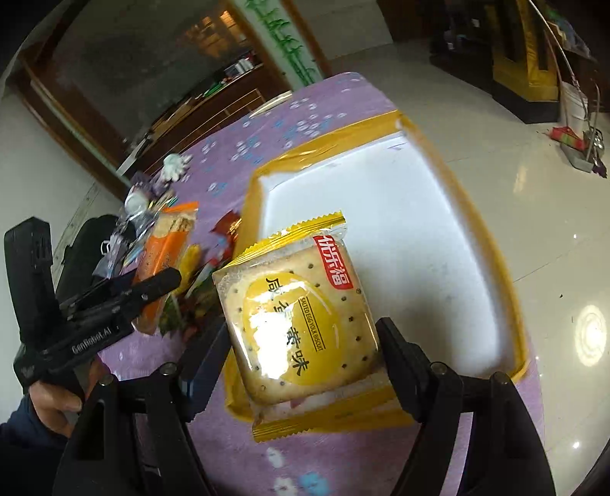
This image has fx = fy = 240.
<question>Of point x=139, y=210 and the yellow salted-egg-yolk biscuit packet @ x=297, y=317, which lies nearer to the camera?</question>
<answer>The yellow salted-egg-yolk biscuit packet @ x=297, y=317 is closer.</answer>
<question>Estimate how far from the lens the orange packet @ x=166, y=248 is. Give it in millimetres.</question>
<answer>Roughly 177 mm from the viewpoint.</answer>
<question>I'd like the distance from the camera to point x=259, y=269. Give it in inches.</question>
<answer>That's 4.3 in.</answer>
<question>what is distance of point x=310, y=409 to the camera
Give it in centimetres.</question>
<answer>It's roughly 8.9 cm from the lens.</answer>
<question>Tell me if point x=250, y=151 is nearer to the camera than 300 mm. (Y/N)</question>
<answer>N</answer>
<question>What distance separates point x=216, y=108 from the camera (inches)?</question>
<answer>Somewhere near 42.1 in.</answer>
